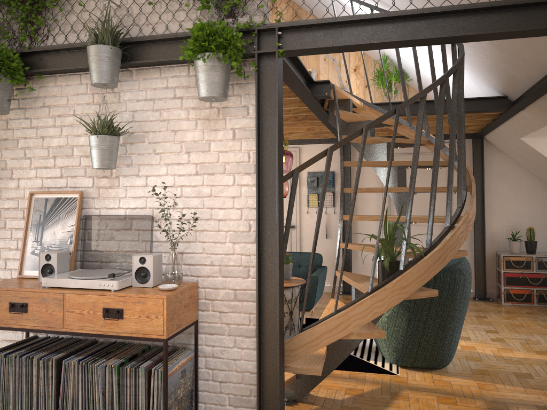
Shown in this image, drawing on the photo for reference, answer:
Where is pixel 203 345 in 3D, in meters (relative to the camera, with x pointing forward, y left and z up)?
(2.96, 0.44, -1.01)

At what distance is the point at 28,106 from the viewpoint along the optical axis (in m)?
3.33

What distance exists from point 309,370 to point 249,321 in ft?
1.61

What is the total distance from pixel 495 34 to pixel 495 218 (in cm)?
502

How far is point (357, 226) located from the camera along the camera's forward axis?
24.3 feet

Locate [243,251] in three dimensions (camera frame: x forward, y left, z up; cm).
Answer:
(291, 18, -41)

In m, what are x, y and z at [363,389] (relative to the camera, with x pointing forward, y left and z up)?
(3.66, -0.70, -1.58)

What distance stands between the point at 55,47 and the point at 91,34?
1.40 ft

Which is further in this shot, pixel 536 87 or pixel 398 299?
pixel 536 87

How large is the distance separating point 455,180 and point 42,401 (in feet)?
19.9

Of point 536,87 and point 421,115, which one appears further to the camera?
point 536,87

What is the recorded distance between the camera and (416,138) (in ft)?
10.2

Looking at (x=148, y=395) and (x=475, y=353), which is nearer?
(x=148, y=395)

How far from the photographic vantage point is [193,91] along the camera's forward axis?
302 centimetres

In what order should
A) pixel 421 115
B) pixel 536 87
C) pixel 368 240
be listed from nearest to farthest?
pixel 421 115 → pixel 536 87 → pixel 368 240

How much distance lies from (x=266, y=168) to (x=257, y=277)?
0.65 m

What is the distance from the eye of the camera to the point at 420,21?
265 centimetres

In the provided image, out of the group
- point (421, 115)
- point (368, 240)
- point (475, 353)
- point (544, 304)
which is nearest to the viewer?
point (421, 115)

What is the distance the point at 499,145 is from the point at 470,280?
10.9 ft

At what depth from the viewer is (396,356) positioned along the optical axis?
13.4 ft

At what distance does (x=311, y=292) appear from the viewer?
18.1ft

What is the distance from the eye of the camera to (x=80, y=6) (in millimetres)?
3196

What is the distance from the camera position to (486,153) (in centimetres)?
698
